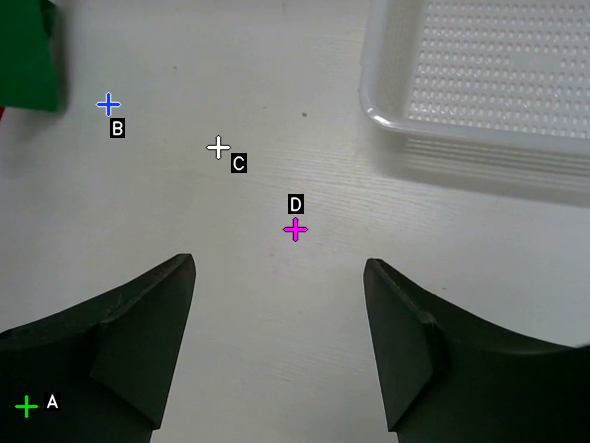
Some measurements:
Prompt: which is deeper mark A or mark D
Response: Mark D

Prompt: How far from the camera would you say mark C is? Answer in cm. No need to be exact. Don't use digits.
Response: Fifty-two centimetres

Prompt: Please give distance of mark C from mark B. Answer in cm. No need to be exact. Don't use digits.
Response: Twenty centimetres

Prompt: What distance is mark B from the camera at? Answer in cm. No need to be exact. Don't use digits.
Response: Fifty-eight centimetres

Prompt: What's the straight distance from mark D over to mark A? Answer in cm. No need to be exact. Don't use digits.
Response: Forty-two centimetres

